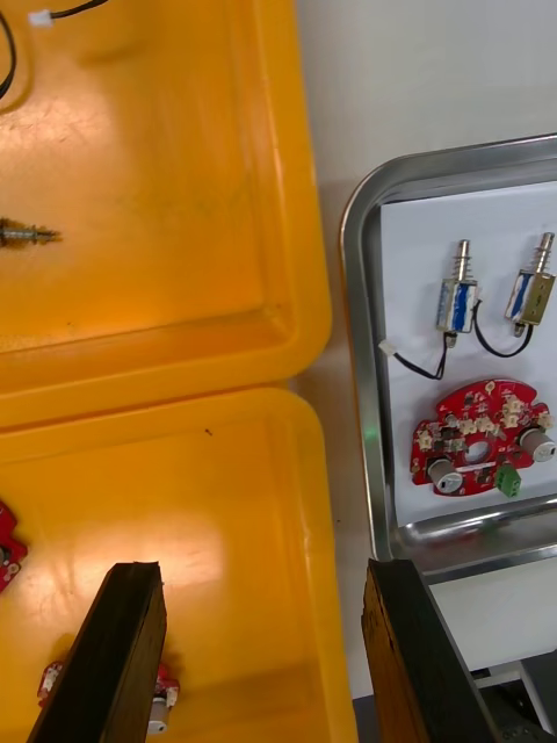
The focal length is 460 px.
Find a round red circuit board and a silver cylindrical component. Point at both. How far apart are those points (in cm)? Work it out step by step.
Round red circuit board: pixel (478, 430), depth ≈ 28.0 cm
Silver cylindrical component: pixel (443, 476), depth ≈ 27.8 cm
Gap across the image ≈ 3.6 cm
Depth gap = 28.0 - 27.8 = 0.2 cm
Distance = √(gap across the image² + depth gap²) = √(3.6² + 0.2²) = 3.6 cm
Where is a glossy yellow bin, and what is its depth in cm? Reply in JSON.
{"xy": [179, 179], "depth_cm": 23.5}
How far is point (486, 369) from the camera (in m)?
0.285
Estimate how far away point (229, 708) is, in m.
0.335
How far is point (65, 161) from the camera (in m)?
0.226
